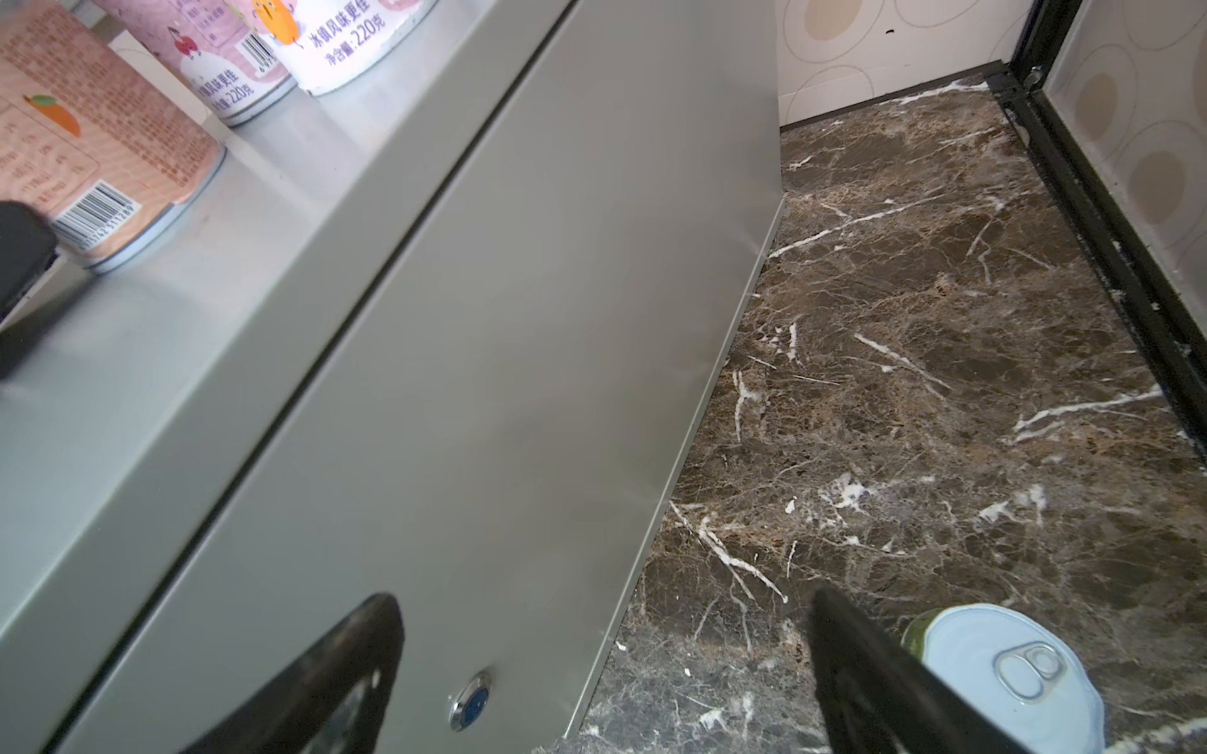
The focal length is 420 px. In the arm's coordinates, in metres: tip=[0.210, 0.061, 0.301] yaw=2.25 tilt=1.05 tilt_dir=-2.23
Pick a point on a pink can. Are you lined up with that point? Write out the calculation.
Pink can: pixel (198, 38)
Going straight down, the gripper lands at: (744, 634)
Error right in the picture ≈ -0.140 m
Error up in the picture ≈ 0.194 m
Picture right, in the arm's axes = (cos(yaw), sin(yaw)) = (cos(2.25), sin(2.25)) = (-0.628, 0.778)
Picture up, in the arm's axes = (-sin(yaw), cos(yaw)) = (-0.778, -0.628)
Move = error right × picture right + error up × picture up = -0.140 × (-0.628, 0.778) + 0.194 × (-0.778, -0.628) = (-0.063, -0.231) m
Goal = tip + move = (0.210, 0.061) + (-0.063, -0.231) = (0.147, -0.170) m
Length of the move = √((-0.063)² + (-0.231)²) = 0.239 m
Lined up (within 0.02 m)? 0.239 ≥ 0.02, so no
